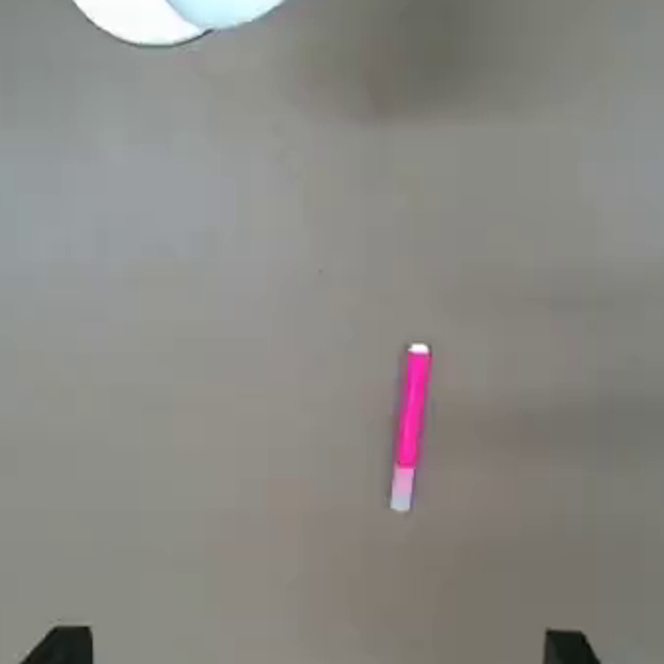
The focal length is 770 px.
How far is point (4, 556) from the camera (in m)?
0.628
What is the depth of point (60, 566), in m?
0.629
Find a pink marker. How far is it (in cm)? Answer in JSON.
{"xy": [420, 353], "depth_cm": 58.8}
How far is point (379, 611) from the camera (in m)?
0.636
